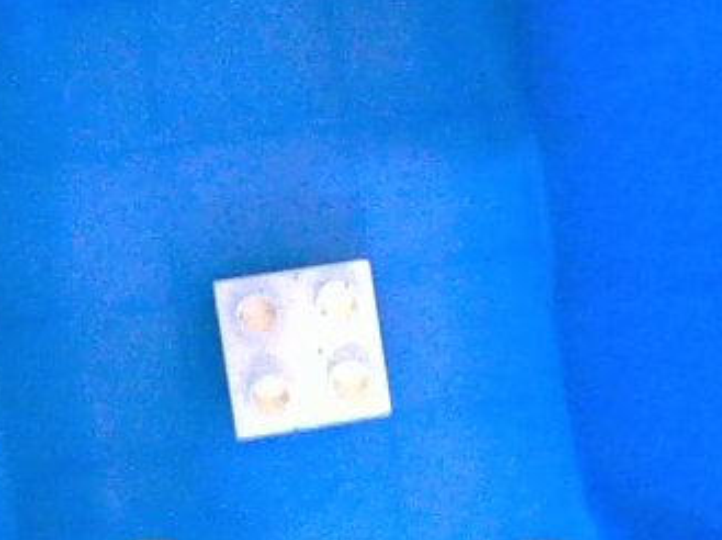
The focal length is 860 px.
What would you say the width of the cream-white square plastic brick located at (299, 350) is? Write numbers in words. Thirty-one millimetres.
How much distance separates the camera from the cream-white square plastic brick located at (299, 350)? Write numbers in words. One hundred seventy-one millimetres.
